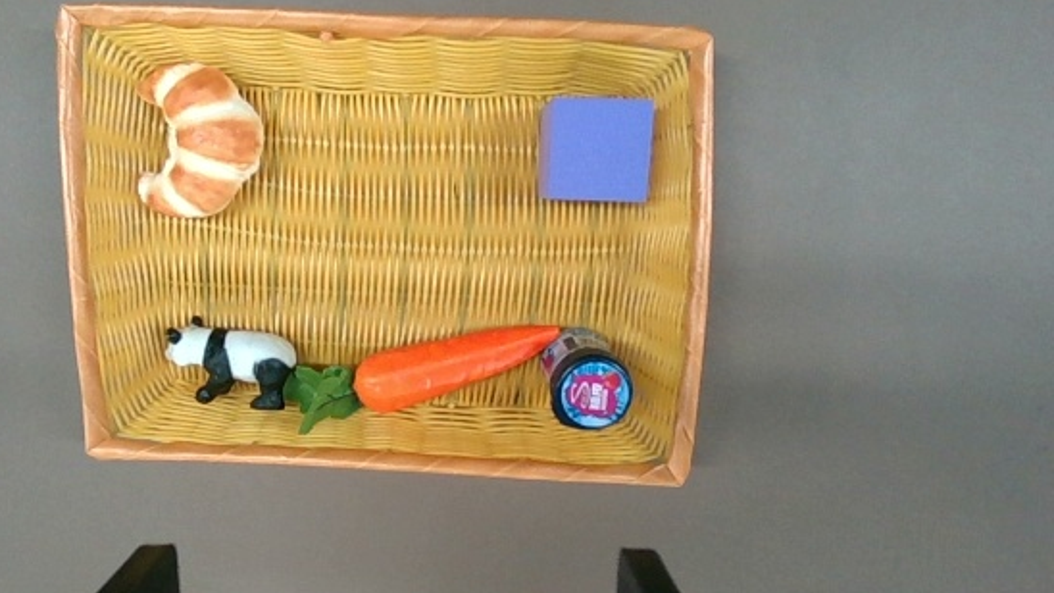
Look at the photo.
The basket is approximately 28 centimeters in width.
The block is approximately 7 centimeters in width.
The span of the basket along its longest direction is 40 centimeters.
From the block at (x=595, y=137) to the basket at (x=393, y=224) it is 15 centimeters.
Along the camera's viewing axis, the block is 44 centimeters out.
